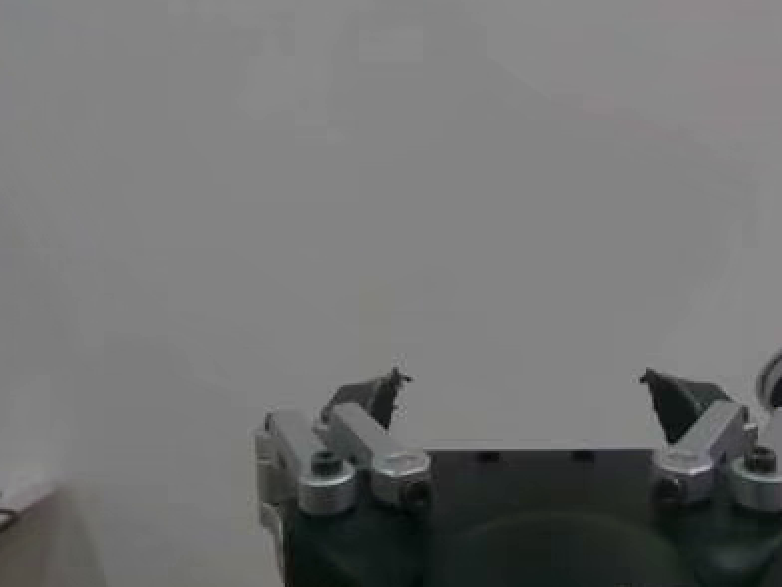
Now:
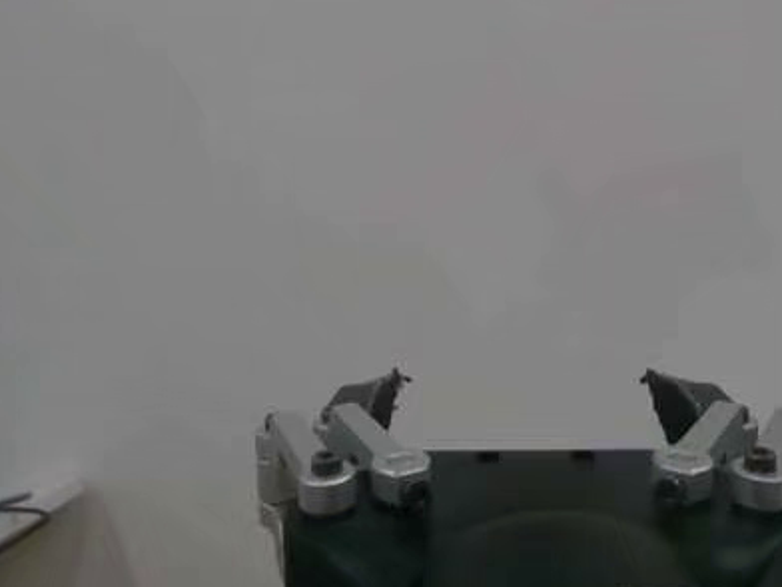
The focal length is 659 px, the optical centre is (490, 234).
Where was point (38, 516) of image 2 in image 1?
[7, 516]
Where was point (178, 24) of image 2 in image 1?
[153, 30]
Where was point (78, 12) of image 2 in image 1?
[53, 16]
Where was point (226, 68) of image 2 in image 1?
[201, 74]
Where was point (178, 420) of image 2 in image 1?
[150, 421]
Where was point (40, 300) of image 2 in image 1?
[12, 301]
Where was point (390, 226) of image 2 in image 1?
[362, 232]
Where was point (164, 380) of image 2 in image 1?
[136, 381]
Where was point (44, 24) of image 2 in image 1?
[18, 27]
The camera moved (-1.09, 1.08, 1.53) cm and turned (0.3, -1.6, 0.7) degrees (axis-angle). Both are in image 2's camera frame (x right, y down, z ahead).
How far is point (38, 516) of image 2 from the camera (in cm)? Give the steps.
Match in image 1: (7, 516)
Lens distortion: small
Without the rotation = (7, 516) rotated by (-0.3, 1.6, -0.7) degrees = (37, 520)
Parallax in y = 520 − 516 = 4 px, too small to triangulate
Depth ≈ 58.0 cm
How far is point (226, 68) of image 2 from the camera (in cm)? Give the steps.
Match in image 1: (201, 74)
Lens distortion: small
Without the rotation = (201, 74) rotated by (-0.3, 1.6, -0.7) degrees = (221, 83)
Parallax in y = 83 − 68 = 15 px
Pixels from centre = 83 − 234 = -151 px
Depth = (focal length × move down − pixels from centre × move ahead) / parallax = (659 × 1.08 − (-151) × 1.53) / 15 = (711.72 − (-231.03)) / 15 = 942.75 / 15 = 62.9 cm
